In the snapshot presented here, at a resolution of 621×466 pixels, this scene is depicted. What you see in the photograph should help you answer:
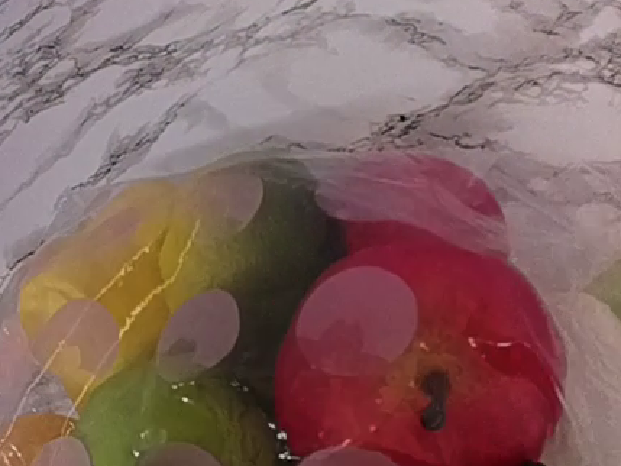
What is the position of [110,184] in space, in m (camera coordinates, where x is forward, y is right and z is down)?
(0.316, -0.134, -0.033)

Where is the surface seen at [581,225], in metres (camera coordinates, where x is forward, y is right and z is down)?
(0.221, 0.133, -0.005)

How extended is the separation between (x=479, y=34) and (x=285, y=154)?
13.7 centimetres

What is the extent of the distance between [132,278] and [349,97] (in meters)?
0.184

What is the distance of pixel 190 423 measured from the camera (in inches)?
4.29

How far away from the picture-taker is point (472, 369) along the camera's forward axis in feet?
0.315

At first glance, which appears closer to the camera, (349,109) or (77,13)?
(349,109)

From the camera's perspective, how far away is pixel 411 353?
9.8 centimetres

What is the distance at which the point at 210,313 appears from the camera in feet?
0.423

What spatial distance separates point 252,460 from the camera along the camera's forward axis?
0.331ft

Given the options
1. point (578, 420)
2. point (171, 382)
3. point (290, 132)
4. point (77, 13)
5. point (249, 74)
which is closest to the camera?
point (171, 382)

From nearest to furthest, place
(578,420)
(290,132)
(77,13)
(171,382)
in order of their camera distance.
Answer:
(171,382), (578,420), (290,132), (77,13)

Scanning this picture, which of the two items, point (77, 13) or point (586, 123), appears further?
point (77, 13)

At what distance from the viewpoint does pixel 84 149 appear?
33.7 cm

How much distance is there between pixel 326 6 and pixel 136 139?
15.6 cm

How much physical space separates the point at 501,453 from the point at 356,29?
270 millimetres

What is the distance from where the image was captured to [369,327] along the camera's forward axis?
103 mm

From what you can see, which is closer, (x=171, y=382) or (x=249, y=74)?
(x=171, y=382)

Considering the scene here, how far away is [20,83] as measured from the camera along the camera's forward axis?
1.311 feet

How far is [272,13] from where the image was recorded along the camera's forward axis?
0.323m

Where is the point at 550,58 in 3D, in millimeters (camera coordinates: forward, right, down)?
(253, 138, -100)

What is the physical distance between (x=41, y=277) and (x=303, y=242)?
93mm

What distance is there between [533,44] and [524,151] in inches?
2.85
